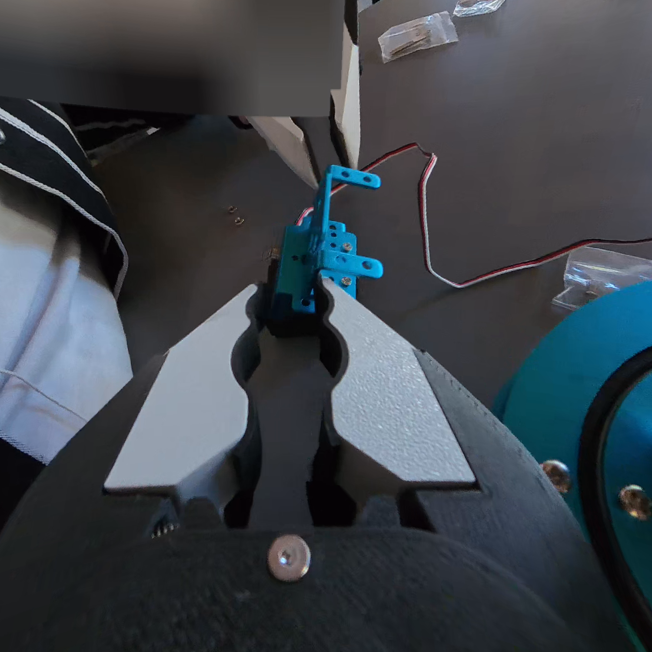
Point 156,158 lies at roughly 297 mm from the camera.
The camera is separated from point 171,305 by 220 mm.
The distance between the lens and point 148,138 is 314 mm.
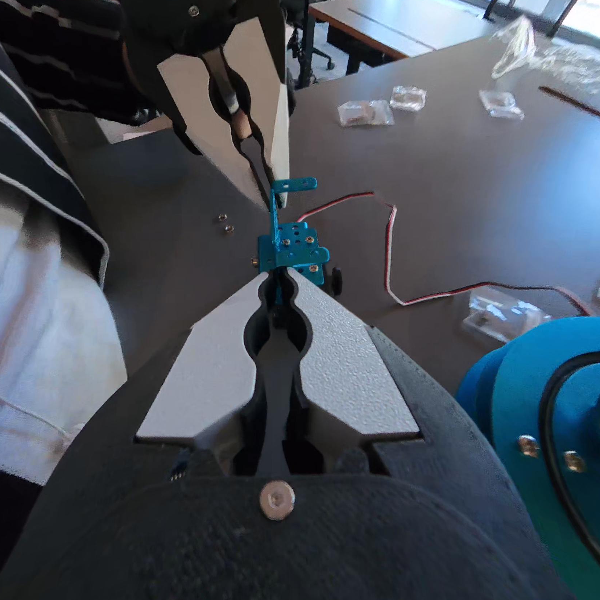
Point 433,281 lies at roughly 232 mm from the camera.
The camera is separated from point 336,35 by 1641 mm.
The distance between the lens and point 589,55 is 427 mm.
